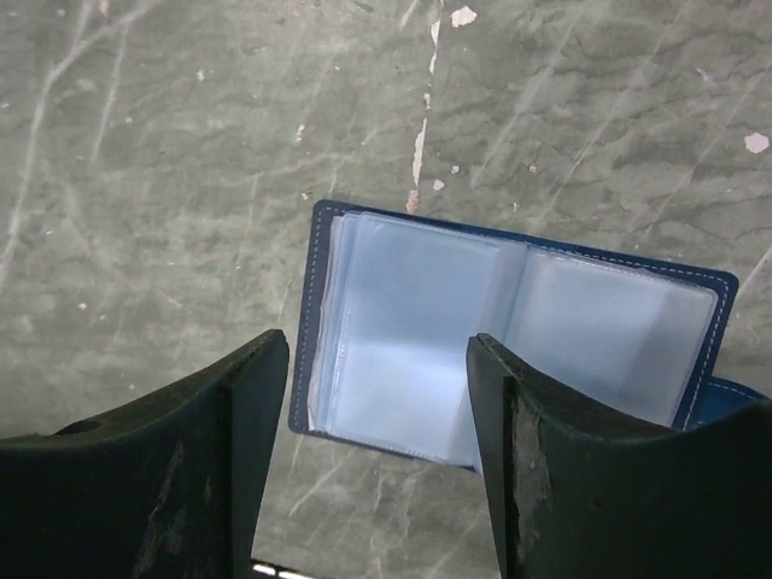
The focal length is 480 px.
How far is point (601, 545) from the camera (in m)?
0.06
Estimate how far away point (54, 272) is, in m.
0.22
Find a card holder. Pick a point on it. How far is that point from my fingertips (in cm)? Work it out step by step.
Where the fingertips would meet: at (385, 339), depth ≈ 14.9 cm
Card holder: at (625, 328), depth ≈ 18.4 cm
Ahead = object depth − fingertip depth = 18.4 − 14.9 = 3.5 cm
Right of the fingertips ≈ 9.3 cm
Down from the fingertips ≈ 0.0 cm
Total distance = √(ahead² + right² + down²) = √(3.5² + 9.3² + 0.0²) = 9.9 cm
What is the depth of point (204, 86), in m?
0.19
